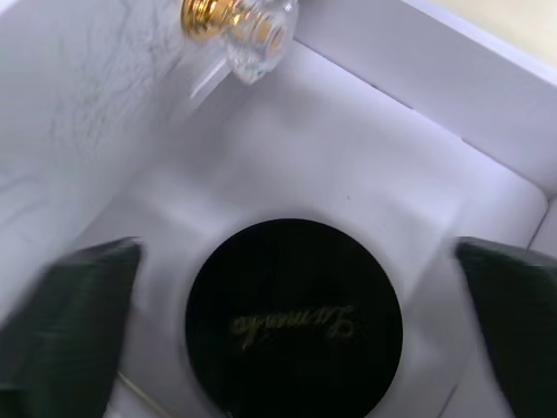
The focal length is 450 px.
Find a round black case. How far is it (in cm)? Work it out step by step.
Position in the image: (293, 328)
Edges: (186, 330), (401, 330)
Size in the image = 401 − 186 = 215 px
Real size ≈ 5.1 cm
Depth = focal length × real size ÷ size in the image = 450 × 5.1 ÷ 215 = 10.7 cm
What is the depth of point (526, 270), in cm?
7.5
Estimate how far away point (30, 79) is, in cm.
6.3
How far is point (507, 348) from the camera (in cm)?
7.9
